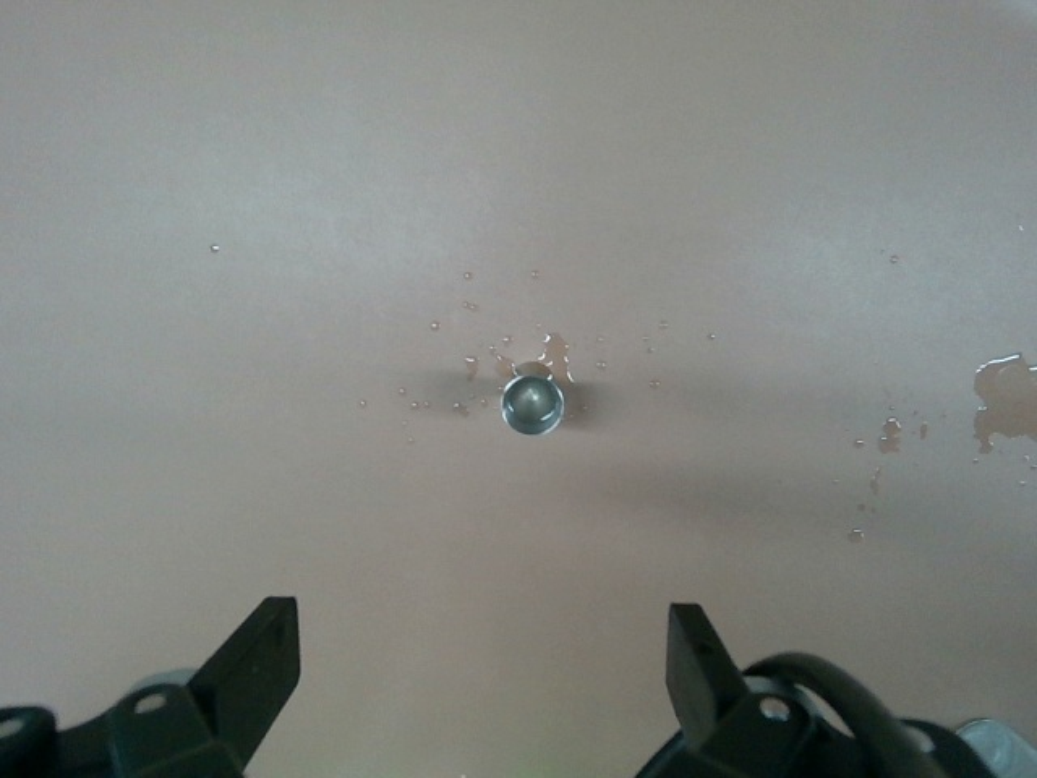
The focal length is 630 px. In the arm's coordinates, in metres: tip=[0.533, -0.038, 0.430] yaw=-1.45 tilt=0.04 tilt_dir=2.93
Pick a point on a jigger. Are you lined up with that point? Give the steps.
Jigger: pixel (530, 404)
Where the gripper would land: (515, 425)
Error right in the image: about 0.012 m
Error up in the image: about 0.016 m
Image right, in the arm's axes = (cos(yaw), sin(yaw)) = (cos(-1.45), sin(-1.45)) = (0.121, -0.993)
Image up, in the arm's axes = (-sin(yaw), cos(yaw)) = (0.993, 0.121)
Move = error right * image right + error up * image up = 0.012 * (0.121, -0.993) + 0.016 * (0.993, 0.121) = (0.017, -0.010) m
New position = tip + move = (0.533, -0.038) + (0.017, -0.010) = (0.550, -0.048) m
Length of the move = sqrt(0.017^2 + (-0.010)^2) = 0.01972 m
Lined up (within 0.02 m)? 0.01972 < 0.02, so yes
